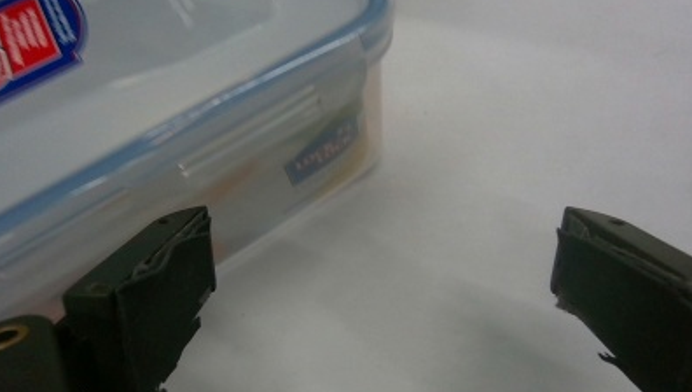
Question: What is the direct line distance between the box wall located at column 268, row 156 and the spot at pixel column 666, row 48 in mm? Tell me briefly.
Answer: 183 mm

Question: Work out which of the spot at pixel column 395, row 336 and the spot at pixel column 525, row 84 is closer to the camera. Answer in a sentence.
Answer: I'd say the spot at pixel column 395, row 336.

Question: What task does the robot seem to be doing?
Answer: It may be moving its open gripper near a plastic container, perhaps to pick something up.

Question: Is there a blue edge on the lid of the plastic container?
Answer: Yes, there is.

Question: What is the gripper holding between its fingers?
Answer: Nothing; the fingers are open.

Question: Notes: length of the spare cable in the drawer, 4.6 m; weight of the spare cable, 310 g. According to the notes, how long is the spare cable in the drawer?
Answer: The spare cable in the drawer is 4.6 m long.

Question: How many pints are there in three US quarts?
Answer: There are six US pints in three US quarts.

